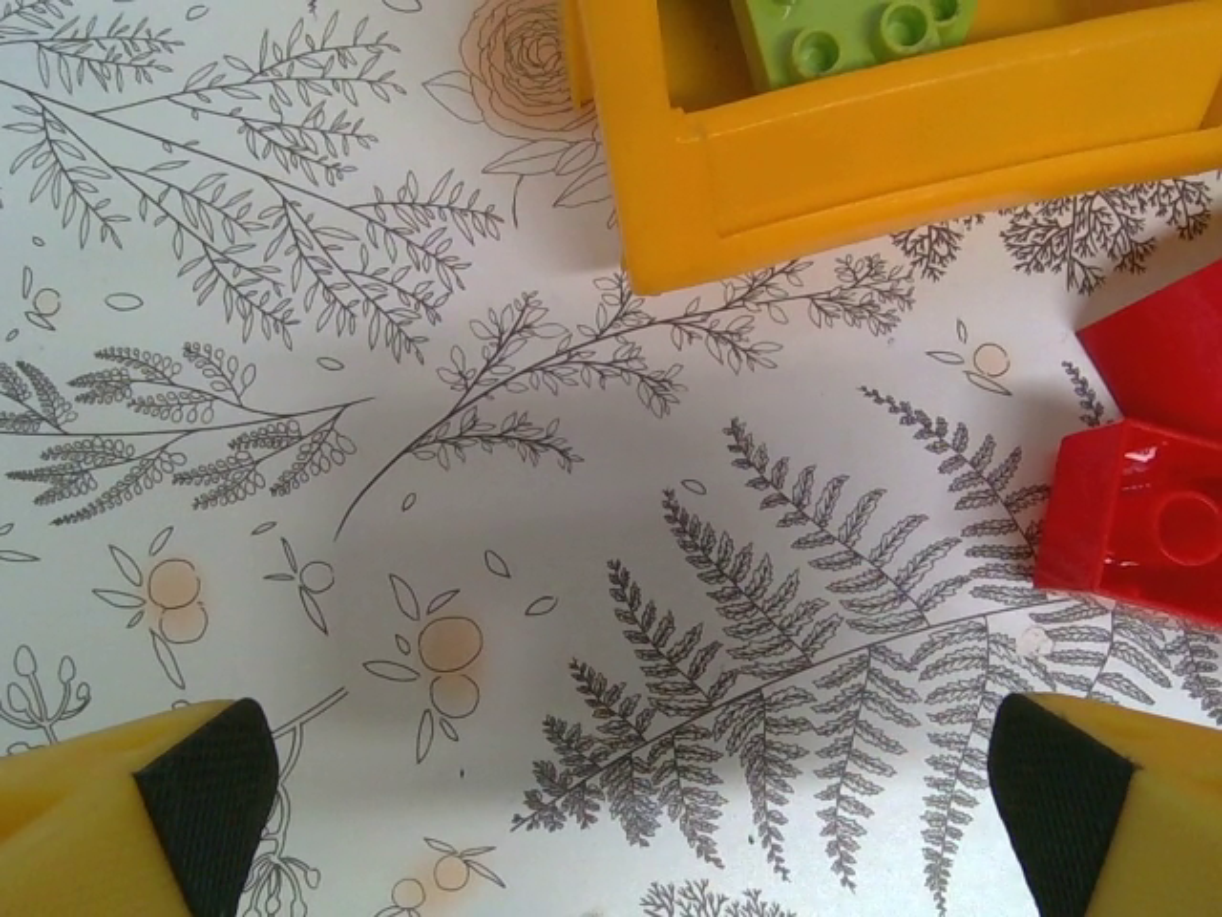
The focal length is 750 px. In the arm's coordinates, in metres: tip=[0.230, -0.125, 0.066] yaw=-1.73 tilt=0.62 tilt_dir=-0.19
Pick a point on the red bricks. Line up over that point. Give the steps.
Red bricks: pixel (1146, 516)
Where the gripper would land: (624, 678)
Gap right in the picture ≈ 0.092 m
Gap up in the picture ≈ 0.029 m
Picture right, in the arm's axes = (cos(yaw), sin(yaw)) = (cos(-1.73), sin(-1.73)) = (-0.159, -0.987)
Picture up, in the arm's axes = (-sin(yaw), cos(yaw)) = (0.987, -0.159)
Move = gap right × picture right + gap up × picture up = 0.092 × (-0.159, -0.987) + 0.029 × (0.987, -0.159) = (0.014, -0.095) m
New position = tip + move = (0.230, -0.125) + (0.014, -0.095) = (0.244, -0.220) m
Distance to move = √(0.014² + (-0.095)²) = 0.096 m
Already lined up (within 0.02 m)? 0.096 ≥ 0.02, so no
